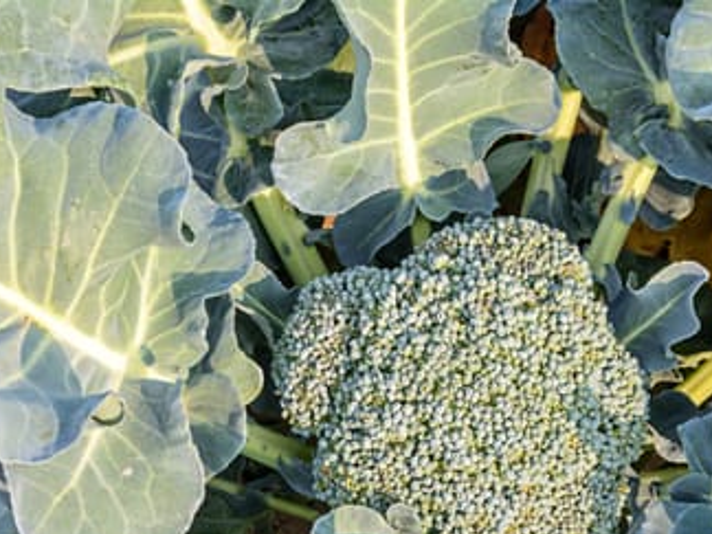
I'm about to grab the broccoli floret. How wide is it? Roughly is fine. Tell me briefly. roughly 15 centimetres
